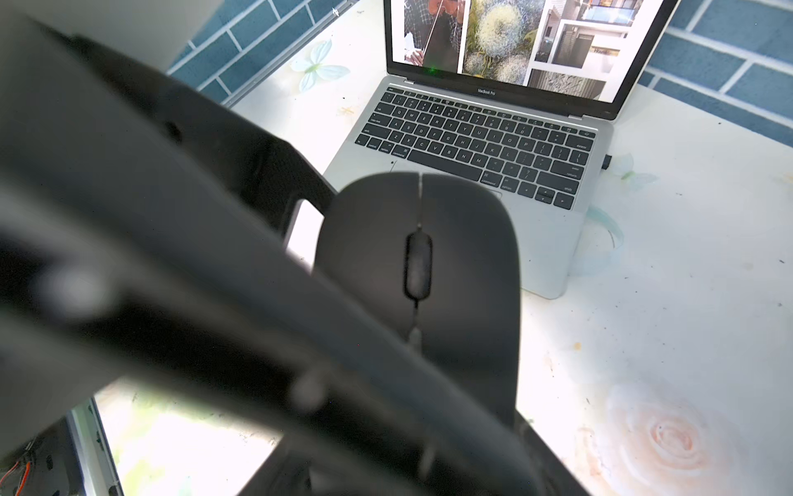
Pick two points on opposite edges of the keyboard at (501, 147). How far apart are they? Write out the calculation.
Physical span ≈ 27.9 cm
Endpoints: (374, 111), (583, 171)
Span in the image = √((583 - 374)² + (171 - 111)²) = 217 px
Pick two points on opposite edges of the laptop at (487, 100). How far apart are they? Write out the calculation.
Physical span ≈ 32.0 cm
Endpoints: (386, 61), (608, 147)
Span in the image = √((608 - 386)² + (147 - 61)²) = 238 px
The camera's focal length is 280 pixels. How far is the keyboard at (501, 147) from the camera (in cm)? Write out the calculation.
Depth = focal length × physical span / span in the image = 280 × 27.9 / 217 = 36.0 cm
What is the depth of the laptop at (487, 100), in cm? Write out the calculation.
Depth = focal length × physical span / span in the image = 280 × 32.0 / 238 = 37.6 cm
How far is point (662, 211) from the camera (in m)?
0.284
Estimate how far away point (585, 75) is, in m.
0.312
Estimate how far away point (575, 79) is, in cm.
31.9
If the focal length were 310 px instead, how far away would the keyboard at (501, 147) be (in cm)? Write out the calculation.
Depth = focal length × physical span / span in the image = 310 × 27.9 / 217 = 39.9 cm
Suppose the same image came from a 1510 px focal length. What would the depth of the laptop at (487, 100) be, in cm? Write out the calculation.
Depth = focal length × physical span / span in the image = 1510 × 32.0 / 238 = 203.0 cm
